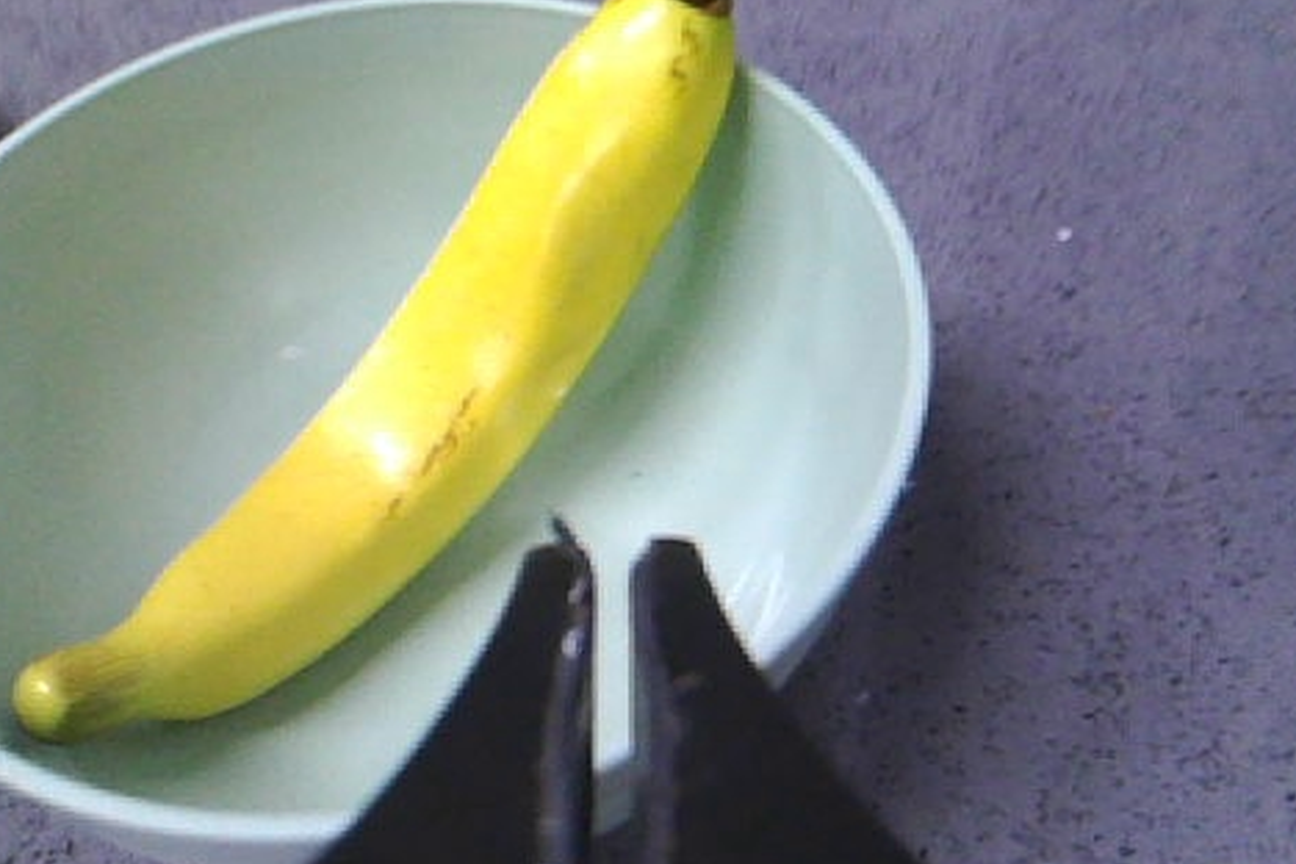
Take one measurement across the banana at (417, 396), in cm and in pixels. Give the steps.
True size: about 17.7 cm
Opposite edges: (137, 718), (732, 36)
Size in pixels = sqrt((732 - 137)^2 + (718 - 36)^2) = 905 px
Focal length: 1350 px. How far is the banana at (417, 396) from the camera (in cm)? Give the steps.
Depth = focal length * true size / size in pixels = 1350 * 17.7 / 905 = 26.4 cm
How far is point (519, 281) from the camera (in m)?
0.28
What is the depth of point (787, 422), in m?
0.29
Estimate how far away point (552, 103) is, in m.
0.28
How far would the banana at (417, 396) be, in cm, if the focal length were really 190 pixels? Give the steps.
Depth = focal length * true size / size in pixels = 190 * 17.7 / 905 = 3.7 cm
